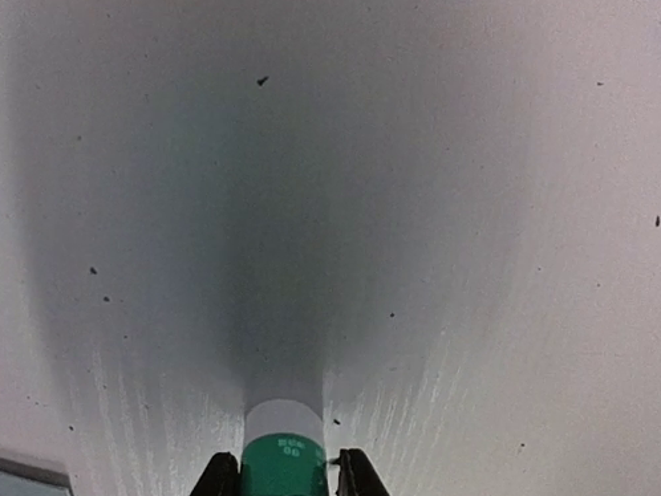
Now determine: the surface at <558, 318> or the green-and-white glue stick near <284, 472>, which is farther from the camera?

the surface at <558, 318>

Compute the depth of the surface at <205, 259> in camera coordinates.

approx. 9.1 cm

From this vantage point, how far off is the surface at <21, 410>?

approx. 9.8 cm

Check whether the distance from the camera to the surface at <534, 214> is below 6 cm. (Y/N)

N

